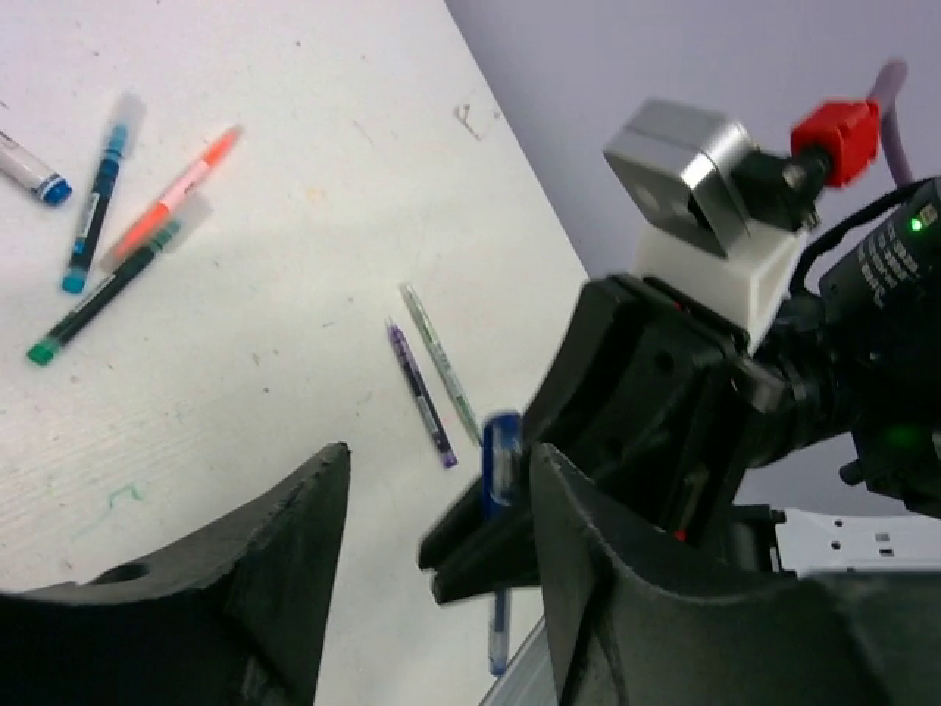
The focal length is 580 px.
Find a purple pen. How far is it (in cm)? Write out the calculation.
Location: (433, 422)
Endpoints: (390, 321), (451, 466)
Span in pixels = √((451 − 390)² + (466 − 321)²) = 157 px
Real span ≈ 12.0 cm
Depth = focal length × real span / span in pixels = 580 × 12.0 / 157 = 44.3 cm
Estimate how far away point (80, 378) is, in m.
0.28
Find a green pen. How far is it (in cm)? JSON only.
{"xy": [413, 302], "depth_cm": 46.7}
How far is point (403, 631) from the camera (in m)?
0.36
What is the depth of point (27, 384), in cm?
26.5
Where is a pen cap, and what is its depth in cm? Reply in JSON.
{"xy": [128, 111], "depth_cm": 35.1}
